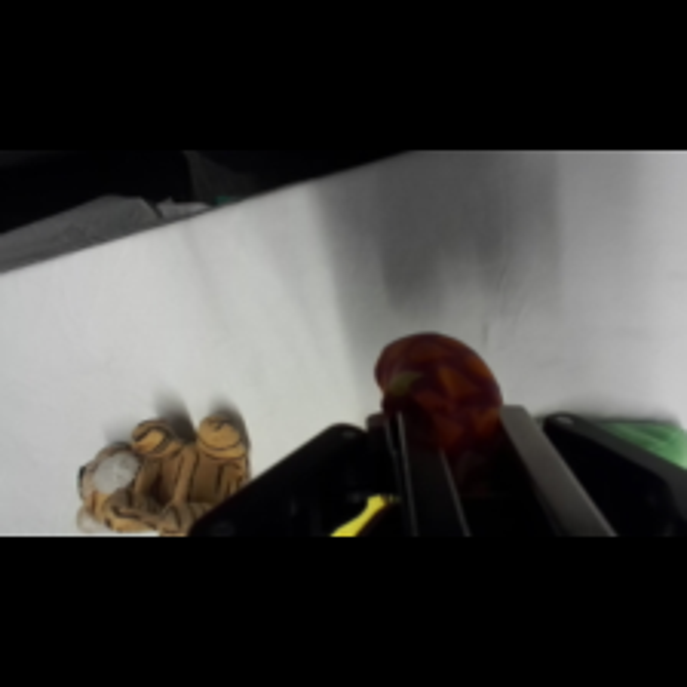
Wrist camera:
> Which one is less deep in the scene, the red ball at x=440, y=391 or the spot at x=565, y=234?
the red ball at x=440, y=391
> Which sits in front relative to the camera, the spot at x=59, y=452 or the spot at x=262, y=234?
the spot at x=262, y=234
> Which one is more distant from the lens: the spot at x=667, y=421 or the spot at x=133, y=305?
the spot at x=133, y=305
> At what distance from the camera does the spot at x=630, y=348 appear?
9.0 in
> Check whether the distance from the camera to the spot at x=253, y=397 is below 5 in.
no
